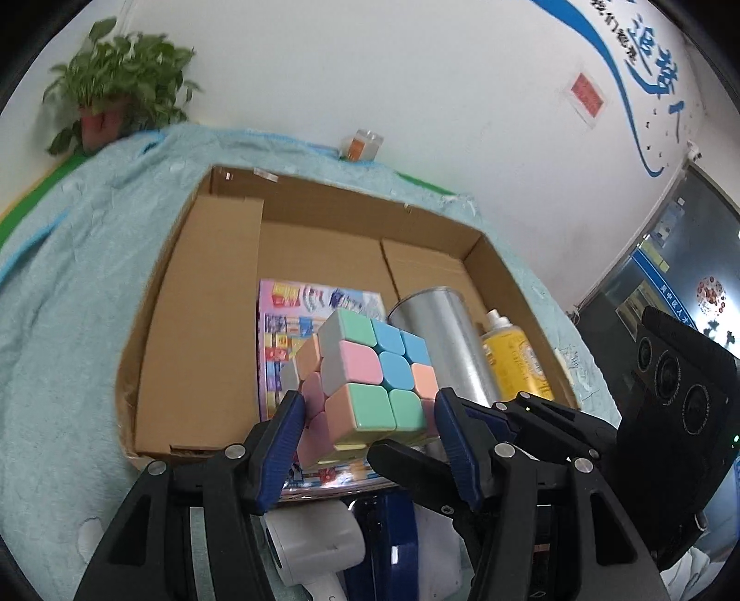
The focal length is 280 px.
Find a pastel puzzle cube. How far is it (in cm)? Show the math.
Position in the image: (350, 362)
Edge pixels: (320, 371), (378, 357)
Apparent size = √((378 - 320)² + (371 - 357)²) = 60 px
Actual size ≈ 2.7 cm
Distance from the camera = focal length · actual size / apparent size = 280 · 2.7 / 60 = 12.6 cm
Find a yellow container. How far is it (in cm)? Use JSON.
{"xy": [512, 359], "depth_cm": 27.2}
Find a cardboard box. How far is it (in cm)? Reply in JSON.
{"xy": [186, 384], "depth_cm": 14.8}
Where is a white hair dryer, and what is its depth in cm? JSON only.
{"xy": [314, 541], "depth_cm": 13.5}
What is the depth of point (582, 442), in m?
0.120
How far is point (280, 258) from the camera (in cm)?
34.7
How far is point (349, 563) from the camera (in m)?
0.139
